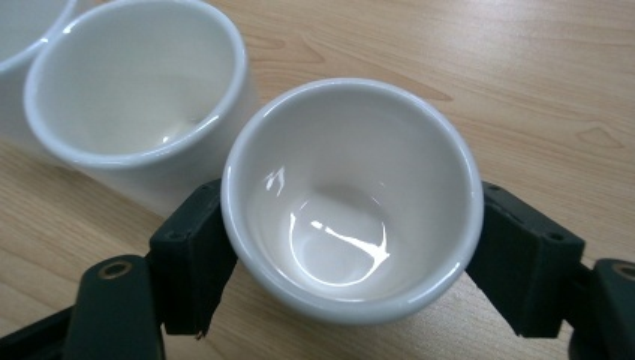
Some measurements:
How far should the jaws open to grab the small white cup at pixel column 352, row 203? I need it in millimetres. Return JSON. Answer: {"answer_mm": 55}
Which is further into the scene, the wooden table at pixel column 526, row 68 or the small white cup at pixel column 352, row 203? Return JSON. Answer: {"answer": "wooden table"}
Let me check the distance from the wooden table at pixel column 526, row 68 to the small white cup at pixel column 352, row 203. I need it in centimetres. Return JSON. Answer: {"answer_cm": 14.6}
